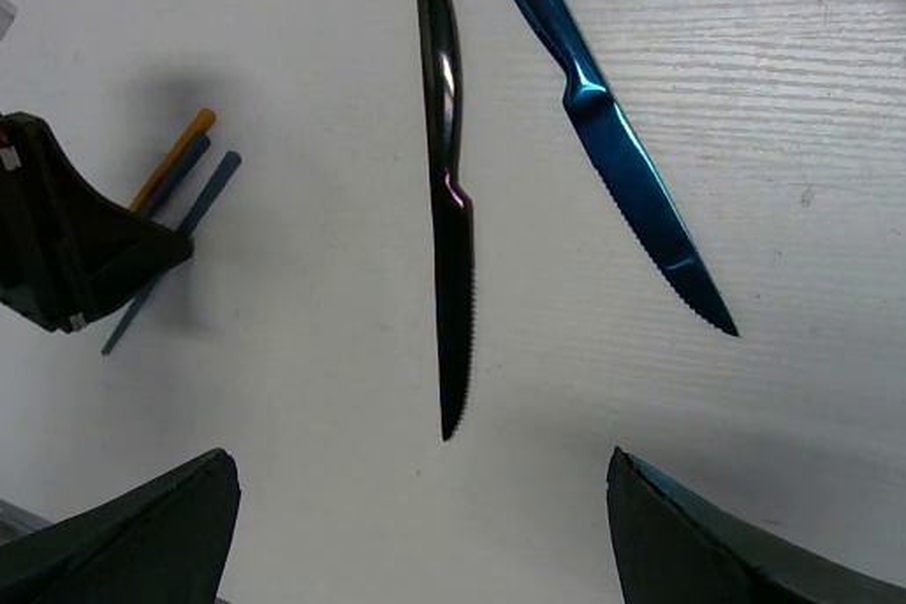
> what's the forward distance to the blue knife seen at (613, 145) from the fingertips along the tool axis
17.0cm
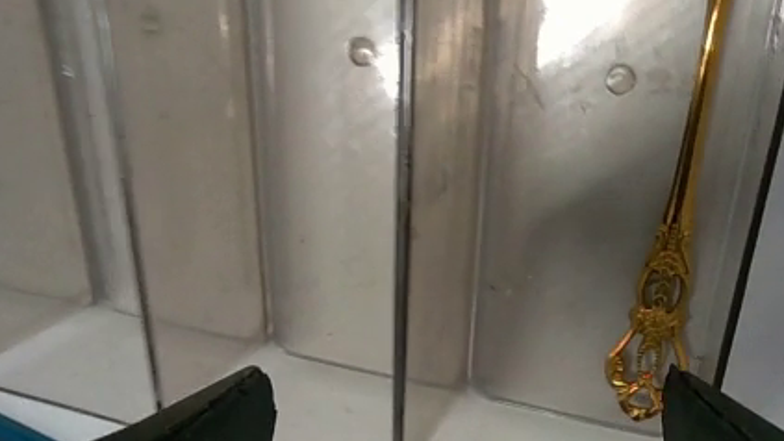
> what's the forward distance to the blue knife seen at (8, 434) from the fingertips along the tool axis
8.5cm
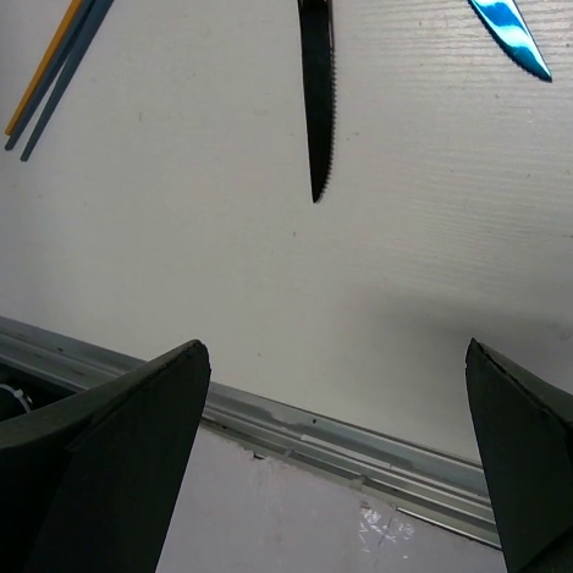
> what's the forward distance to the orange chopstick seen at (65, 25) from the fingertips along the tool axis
28.2cm
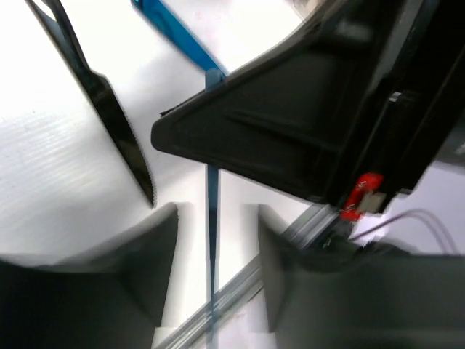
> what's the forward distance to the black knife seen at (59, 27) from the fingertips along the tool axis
10.9cm
